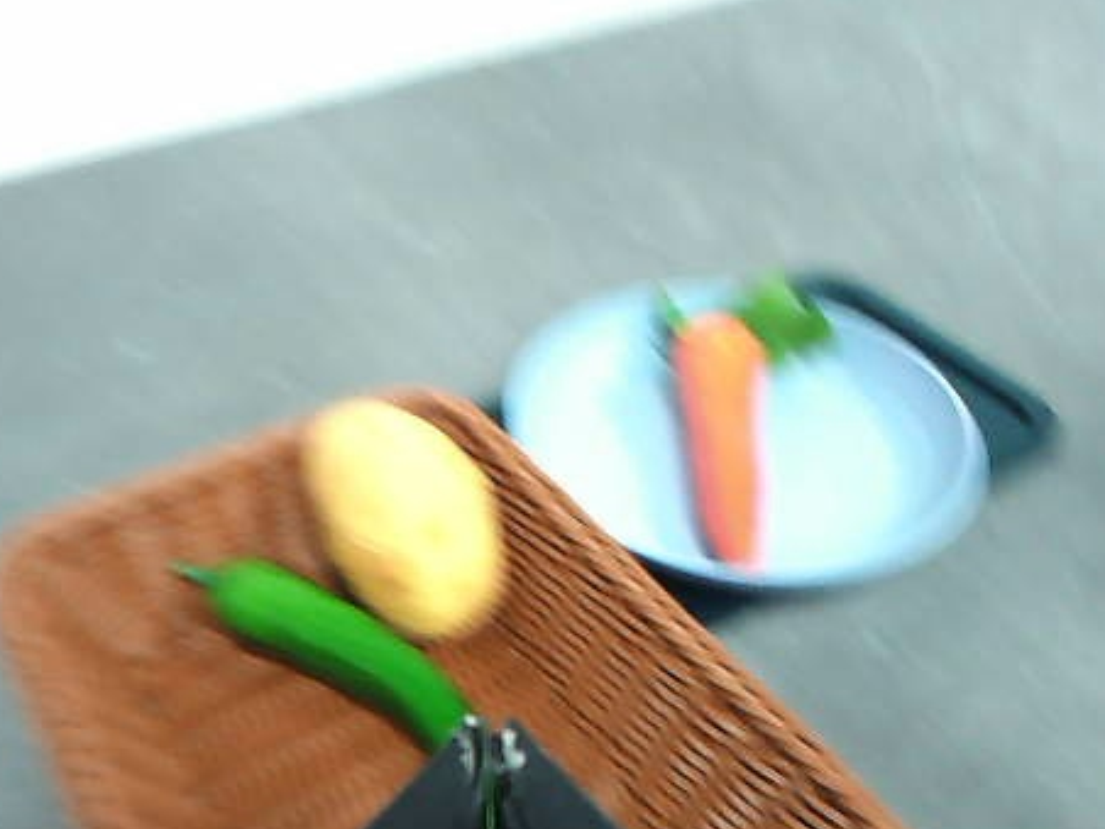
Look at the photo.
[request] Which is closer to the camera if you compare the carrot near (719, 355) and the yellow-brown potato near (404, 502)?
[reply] yellow-brown potato
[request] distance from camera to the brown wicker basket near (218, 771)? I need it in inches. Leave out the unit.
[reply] 15.0
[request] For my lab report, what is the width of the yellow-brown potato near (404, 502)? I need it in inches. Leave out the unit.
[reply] 2.5
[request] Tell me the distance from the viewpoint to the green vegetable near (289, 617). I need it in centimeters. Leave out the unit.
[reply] 39.2
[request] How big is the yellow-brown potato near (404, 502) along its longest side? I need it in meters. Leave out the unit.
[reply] 0.092
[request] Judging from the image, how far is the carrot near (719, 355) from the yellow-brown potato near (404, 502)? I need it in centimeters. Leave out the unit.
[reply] 19.6
